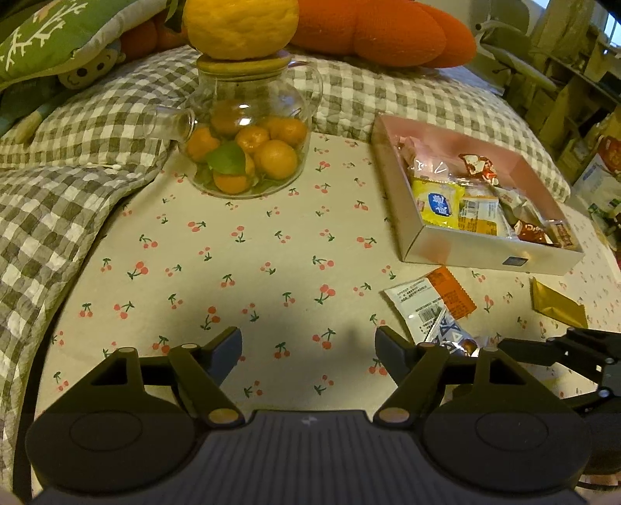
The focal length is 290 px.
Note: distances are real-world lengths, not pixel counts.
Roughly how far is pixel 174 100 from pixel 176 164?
82 mm

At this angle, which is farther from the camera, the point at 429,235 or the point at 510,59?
the point at 510,59

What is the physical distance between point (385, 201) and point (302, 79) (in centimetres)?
18.8

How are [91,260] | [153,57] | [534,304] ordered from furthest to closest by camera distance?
[153,57]
[534,304]
[91,260]

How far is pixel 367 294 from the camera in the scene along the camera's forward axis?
21.9cm

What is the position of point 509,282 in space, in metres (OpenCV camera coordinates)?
(0.203, 0.019, 0.238)

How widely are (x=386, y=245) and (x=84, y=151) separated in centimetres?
35.1

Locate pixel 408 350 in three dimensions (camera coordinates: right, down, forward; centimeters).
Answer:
(3.8, 3.3, 10.1)

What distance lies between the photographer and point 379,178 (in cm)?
30.4

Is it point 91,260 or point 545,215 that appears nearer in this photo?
point 91,260

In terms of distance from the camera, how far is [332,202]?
0.273 meters

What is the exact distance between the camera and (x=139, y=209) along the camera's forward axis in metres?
0.228

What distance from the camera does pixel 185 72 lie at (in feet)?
1.060

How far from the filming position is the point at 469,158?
30.9 cm

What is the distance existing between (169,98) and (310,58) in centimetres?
20.0

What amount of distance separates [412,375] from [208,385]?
2.31 inches

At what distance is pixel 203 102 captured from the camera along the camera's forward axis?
0.678ft

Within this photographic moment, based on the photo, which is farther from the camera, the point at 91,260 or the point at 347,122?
the point at 347,122

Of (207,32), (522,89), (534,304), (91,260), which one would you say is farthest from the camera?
(522,89)

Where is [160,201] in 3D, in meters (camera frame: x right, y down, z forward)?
(-0.143, -0.060, 0.251)

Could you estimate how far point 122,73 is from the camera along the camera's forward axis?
12.01 inches

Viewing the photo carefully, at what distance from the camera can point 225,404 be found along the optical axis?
0.210 feet

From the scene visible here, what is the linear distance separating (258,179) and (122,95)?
212 mm
